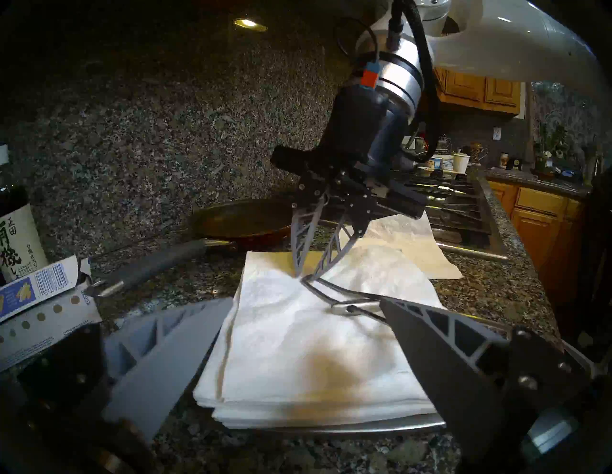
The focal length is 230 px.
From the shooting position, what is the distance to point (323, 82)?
76.6 cm

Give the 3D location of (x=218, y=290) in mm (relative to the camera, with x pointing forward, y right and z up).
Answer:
(274, -104, -64)

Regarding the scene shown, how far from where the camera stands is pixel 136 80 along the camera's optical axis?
0.324m

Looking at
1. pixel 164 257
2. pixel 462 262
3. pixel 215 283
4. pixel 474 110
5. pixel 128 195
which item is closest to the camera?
pixel 164 257

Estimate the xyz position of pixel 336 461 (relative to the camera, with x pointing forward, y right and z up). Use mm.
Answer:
(115, 18, -131)

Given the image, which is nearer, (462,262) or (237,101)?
(462,262)

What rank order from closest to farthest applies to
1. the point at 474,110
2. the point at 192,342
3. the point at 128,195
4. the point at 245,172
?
1. the point at 192,342
2. the point at 128,195
3. the point at 245,172
4. the point at 474,110

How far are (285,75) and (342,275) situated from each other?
634mm

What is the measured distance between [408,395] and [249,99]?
24.52 inches

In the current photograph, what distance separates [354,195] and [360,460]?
187 mm

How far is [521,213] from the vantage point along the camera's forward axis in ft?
4.673

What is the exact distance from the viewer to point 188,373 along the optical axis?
0.257 feet

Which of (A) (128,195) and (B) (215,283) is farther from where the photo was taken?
(A) (128,195)

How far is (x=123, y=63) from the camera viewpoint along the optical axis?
295mm

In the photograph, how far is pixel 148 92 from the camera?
0.347 m

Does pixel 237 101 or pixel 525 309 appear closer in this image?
pixel 525 309

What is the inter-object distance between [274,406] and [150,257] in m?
0.182

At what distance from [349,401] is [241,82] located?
0.615 meters

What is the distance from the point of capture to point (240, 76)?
0.493 meters

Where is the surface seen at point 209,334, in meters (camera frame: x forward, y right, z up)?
(0.092, -0.040, -0.040)

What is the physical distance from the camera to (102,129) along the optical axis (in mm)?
305

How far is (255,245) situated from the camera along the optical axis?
34.2 centimetres

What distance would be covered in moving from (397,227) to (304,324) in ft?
1.010
